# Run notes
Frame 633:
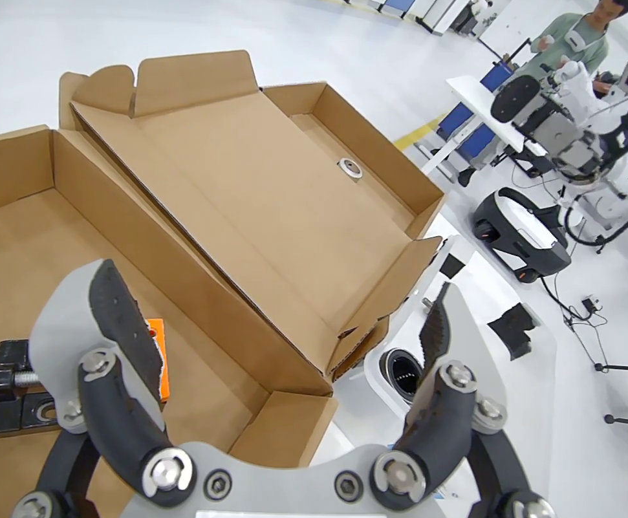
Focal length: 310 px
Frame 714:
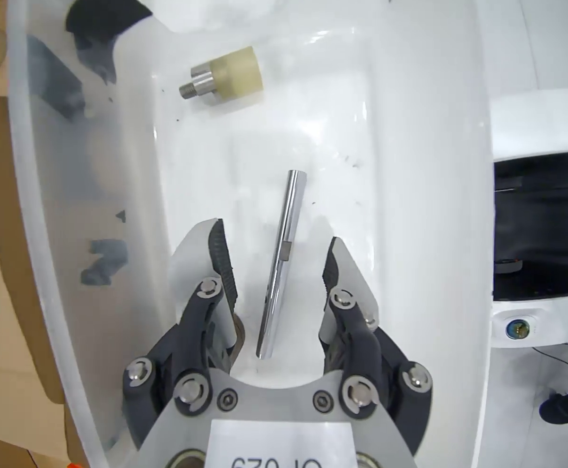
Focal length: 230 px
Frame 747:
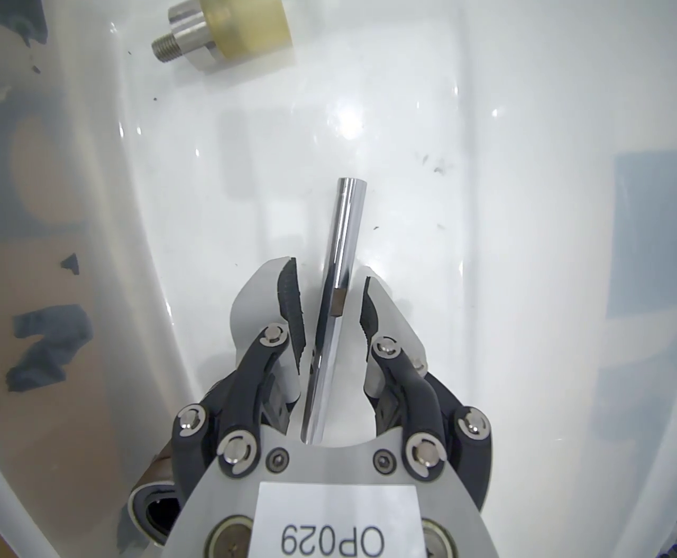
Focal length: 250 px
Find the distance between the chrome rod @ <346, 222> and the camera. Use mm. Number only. 126
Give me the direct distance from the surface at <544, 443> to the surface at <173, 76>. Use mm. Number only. 307
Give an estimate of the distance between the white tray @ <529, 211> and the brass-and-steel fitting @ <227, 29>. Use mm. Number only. 162
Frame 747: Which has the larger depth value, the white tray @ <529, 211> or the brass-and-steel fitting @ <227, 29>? white tray
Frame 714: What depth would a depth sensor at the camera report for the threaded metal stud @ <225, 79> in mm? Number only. 156
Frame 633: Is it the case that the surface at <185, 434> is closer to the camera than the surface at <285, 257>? Yes
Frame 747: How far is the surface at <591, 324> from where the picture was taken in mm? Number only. 137
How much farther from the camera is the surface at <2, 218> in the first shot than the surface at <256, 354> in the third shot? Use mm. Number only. 141
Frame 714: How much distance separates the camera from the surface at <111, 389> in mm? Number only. 126
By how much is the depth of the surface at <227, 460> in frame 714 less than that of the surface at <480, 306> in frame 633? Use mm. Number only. 531
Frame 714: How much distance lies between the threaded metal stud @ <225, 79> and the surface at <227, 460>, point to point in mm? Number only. 196
